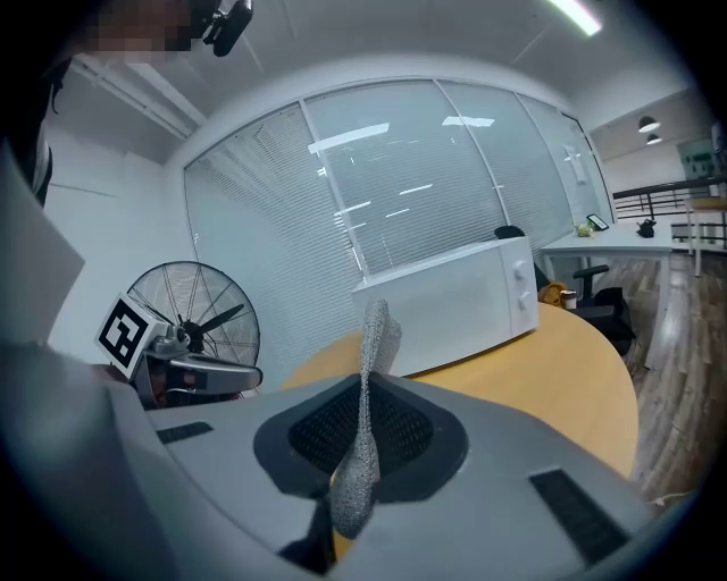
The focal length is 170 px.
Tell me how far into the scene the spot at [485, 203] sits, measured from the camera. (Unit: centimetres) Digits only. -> 95.5
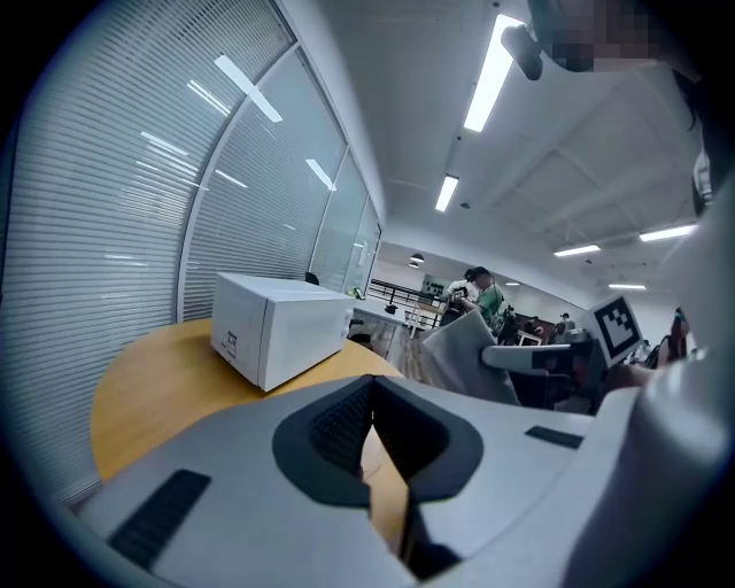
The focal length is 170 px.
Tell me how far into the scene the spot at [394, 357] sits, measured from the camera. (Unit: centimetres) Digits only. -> 284.7
